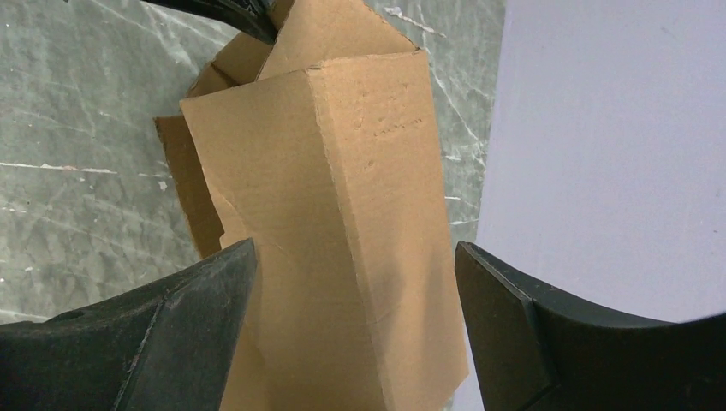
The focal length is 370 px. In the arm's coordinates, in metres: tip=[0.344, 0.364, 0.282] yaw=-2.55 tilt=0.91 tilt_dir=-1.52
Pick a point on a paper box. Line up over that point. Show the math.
Paper box: at (308, 139)
Going straight down, the gripper lands at: (355, 250)
Gap right in the picture ≈ -0.016 m
Gap up in the picture ≈ 0.044 m
Picture right, in the arm's axes = (cos(yaw), sin(yaw)) = (cos(-2.55), sin(-2.55)) = (-0.830, -0.558)
Picture up, in the arm's axes = (-sin(yaw), cos(yaw)) = (0.558, -0.830)
Move = gap right × picture right + gap up × picture up = -0.016 × (-0.830, -0.558) + 0.044 × (0.558, -0.830) = (0.038, -0.028) m
Goal = tip + move = (0.344, 0.364) + (0.038, -0.028) = (0.382, 0.336) m
Length of the move = √(0.038² + (-0.028)²) = 0.047 m
Already lined up (within 0.02 m)? 0.047 ≥ 0.02, so no
